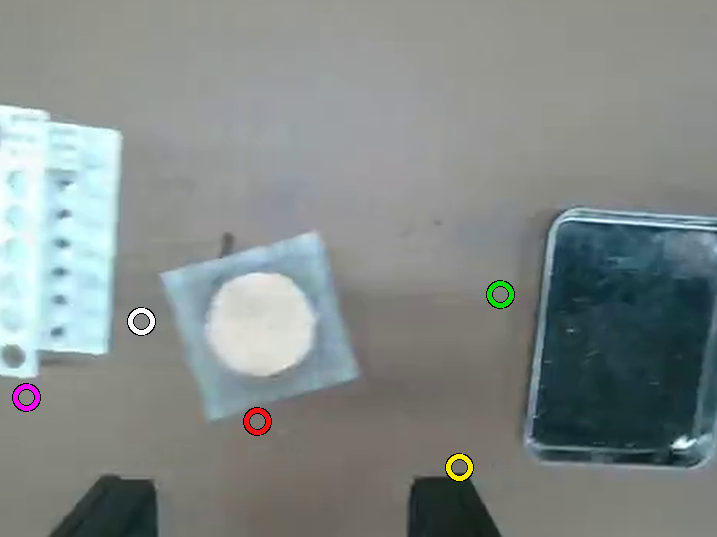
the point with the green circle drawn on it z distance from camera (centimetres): 60.6
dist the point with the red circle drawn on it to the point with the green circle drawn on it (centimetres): 28.0
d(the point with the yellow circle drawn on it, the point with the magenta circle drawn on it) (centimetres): 45.5
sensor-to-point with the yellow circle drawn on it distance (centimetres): 62.3
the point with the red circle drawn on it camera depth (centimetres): 59.8
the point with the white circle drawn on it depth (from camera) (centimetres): 57.7
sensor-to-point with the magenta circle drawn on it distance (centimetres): 57.5
